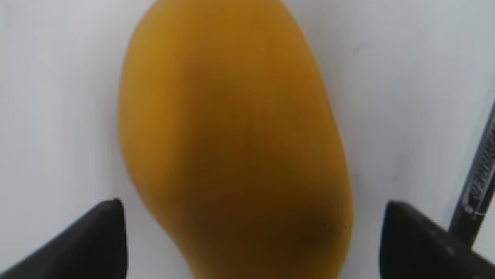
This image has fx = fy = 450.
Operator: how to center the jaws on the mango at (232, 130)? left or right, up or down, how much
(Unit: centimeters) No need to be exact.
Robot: 1 to the left and 3 up
